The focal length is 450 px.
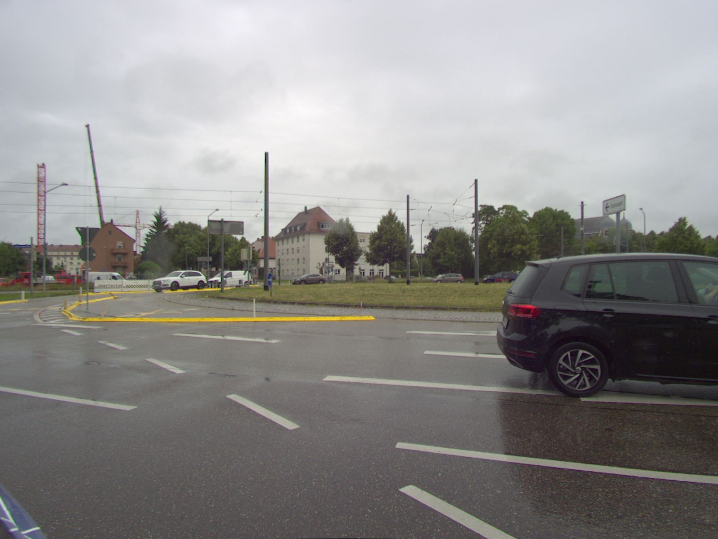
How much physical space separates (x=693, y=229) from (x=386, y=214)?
148 feet

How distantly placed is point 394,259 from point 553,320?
72849 mm

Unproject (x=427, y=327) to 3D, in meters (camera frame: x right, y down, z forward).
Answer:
(1.59, 1.31, 10.47)

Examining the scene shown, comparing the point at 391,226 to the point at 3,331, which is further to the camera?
the point at 391,226

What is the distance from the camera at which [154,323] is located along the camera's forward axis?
12188 mm

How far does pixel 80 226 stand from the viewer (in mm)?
17576

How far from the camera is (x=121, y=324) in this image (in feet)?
40.2

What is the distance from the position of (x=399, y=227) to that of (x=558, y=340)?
70650mm

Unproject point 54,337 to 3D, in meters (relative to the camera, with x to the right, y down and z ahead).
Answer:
(-6.96, 1.49, 10.08)

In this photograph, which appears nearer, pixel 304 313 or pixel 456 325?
pixel 456 325

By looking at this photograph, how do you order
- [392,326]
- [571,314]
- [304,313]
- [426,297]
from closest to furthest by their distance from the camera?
[571,314], [392,326], [304,313], [426,297]

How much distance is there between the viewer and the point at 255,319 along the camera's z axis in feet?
39.9

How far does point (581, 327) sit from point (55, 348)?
8.92 metres

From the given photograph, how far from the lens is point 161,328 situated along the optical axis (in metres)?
10.9

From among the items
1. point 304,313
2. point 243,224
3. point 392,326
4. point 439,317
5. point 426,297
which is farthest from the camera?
point 243,224

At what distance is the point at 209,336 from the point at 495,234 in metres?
68.7

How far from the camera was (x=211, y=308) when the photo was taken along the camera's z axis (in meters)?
16.2

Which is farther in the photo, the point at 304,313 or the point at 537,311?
the point at 304,313

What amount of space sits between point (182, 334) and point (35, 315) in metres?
8.69

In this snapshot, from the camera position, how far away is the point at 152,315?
1413cm

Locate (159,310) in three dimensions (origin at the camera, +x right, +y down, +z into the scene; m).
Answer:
(-7.12, 1.41, 15.85)

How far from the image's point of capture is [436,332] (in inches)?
381

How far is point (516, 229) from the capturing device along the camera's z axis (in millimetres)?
70386
